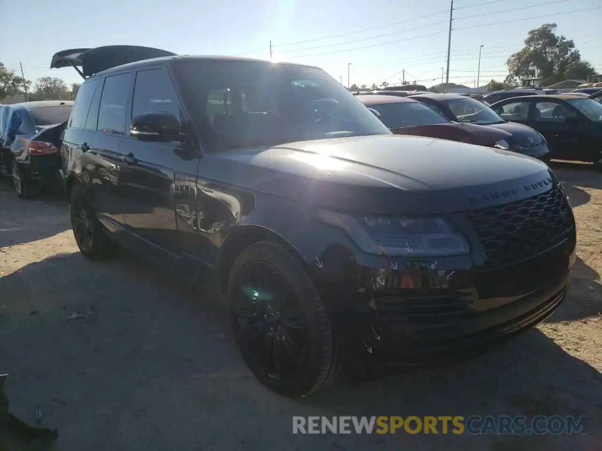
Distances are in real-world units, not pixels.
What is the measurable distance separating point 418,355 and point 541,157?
7.05 m

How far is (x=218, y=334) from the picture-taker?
11.5 ft

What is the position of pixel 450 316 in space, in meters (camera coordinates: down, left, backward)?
(0.39, -0.65, -2.10)

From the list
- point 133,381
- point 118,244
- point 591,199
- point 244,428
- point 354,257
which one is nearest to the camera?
point 354,257

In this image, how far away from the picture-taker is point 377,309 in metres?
2.10

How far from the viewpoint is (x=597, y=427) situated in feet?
7.97

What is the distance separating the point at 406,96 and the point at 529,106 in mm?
2879

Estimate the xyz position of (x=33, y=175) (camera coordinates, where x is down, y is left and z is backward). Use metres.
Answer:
(-0.81, 4.39, -7.99)

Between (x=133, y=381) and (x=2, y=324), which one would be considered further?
(x=2, y=324)

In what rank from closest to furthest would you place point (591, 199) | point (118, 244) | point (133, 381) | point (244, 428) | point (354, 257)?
point (354, 257), point (244, 428), point (133, 381), point (118, 244), point (591, 199)

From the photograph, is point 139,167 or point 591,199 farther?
point 591,199

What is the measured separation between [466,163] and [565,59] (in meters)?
92.3

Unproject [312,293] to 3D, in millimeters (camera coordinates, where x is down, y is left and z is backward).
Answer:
(321, -56, -2283)

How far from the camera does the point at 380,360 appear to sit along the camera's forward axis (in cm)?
216

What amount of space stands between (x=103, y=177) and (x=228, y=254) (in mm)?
2057

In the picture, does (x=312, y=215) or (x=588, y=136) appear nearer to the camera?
(x=312, y=215)

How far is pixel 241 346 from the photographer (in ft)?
9.42

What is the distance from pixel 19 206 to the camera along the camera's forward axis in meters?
7.97

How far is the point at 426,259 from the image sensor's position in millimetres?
2070

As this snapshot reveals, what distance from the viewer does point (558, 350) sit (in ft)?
10.2

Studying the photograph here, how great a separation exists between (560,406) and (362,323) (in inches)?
51.4

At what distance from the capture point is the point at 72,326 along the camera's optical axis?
3691mm

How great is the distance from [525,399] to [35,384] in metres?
2.85
